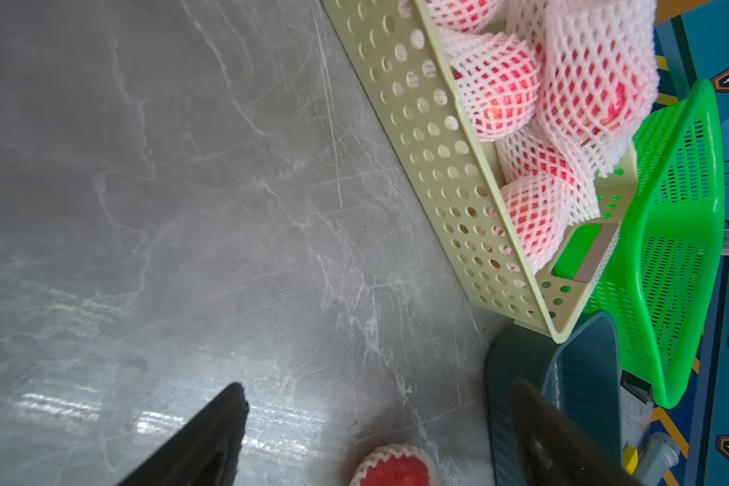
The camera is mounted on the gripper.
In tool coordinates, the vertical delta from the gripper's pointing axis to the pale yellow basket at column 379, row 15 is 11.7 centimeters up.
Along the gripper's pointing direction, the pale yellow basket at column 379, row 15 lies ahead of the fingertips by 13.3 centimeters.
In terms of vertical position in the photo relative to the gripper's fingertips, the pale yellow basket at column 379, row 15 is further up.
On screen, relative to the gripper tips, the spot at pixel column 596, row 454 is lower.
